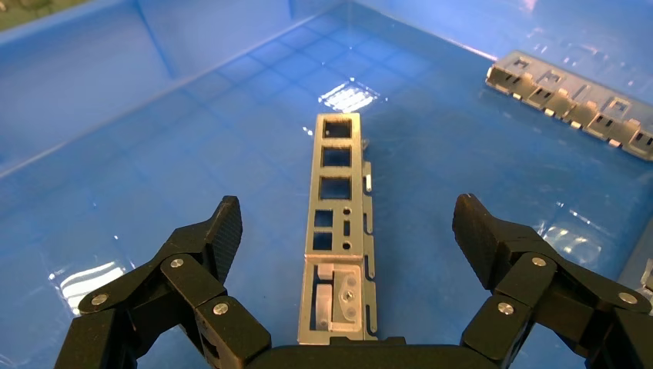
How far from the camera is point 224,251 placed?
13.1 cm

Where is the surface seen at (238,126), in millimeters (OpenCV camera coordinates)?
(-62, -44, 235)

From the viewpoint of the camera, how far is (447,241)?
0.583 ft

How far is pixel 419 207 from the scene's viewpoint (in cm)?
19.0

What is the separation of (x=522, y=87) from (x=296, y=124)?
159mm

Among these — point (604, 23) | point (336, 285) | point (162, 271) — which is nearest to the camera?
point (162, 271)

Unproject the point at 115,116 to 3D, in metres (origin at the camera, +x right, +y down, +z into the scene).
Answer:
(-0.156, -0.053, 0.245)

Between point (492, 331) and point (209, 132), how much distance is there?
0.690ft

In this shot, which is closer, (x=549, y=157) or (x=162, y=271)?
(x=162, y=271)

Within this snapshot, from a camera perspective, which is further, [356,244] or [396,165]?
[396,165]

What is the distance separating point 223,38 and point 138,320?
0.237 meters

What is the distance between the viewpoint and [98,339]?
77 mm

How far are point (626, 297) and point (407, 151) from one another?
0.454 ft

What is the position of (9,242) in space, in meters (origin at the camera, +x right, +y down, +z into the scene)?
(-0.182, 0.031, 0.190)

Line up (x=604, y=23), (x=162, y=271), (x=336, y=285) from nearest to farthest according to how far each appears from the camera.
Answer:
(x=162, y=271), (x=336, y=285), (x=604, y=23)

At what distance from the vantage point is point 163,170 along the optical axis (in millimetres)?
216

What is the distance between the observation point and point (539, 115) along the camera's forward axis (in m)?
0.226

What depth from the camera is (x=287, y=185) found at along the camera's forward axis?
0.205 m

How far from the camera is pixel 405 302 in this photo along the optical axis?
0.161m

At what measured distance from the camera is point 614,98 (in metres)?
0.209

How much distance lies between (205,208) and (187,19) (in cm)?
14.6

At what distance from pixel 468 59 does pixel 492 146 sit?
0.091 metres
